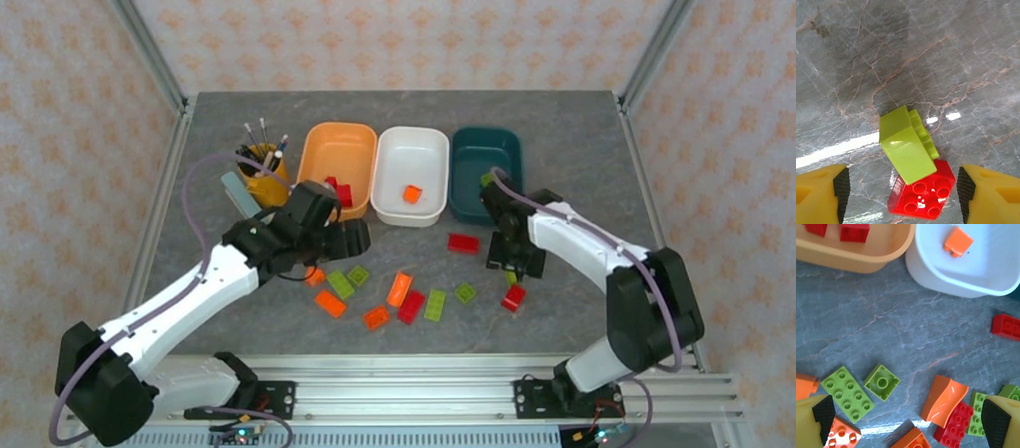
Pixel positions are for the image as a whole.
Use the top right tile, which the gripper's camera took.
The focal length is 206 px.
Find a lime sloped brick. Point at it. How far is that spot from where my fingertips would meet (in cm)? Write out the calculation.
Where the fingertips would meet: pixel (903, 173), depth ≈ 9.3 cm
Lime sloped brick: pixel (906, 147), depth ≈ 10.5 cm
Ahead = object depth − fingertip depth = 10.5 − 9.3 = 1.2 cm
Right of the fingertips ≈ 0.1 cm
Down from the fingertips ≈ -0.9 cm
Straight-line distance = √(ahead² + right² + down²) = √(1.2² + 0.1² + (-0.9)²) = 1.5 cm
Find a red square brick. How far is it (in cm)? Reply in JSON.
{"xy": [924, 195], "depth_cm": 13.1}
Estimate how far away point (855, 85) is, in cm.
12.4
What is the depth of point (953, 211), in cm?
16.4
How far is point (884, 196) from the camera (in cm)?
15.3
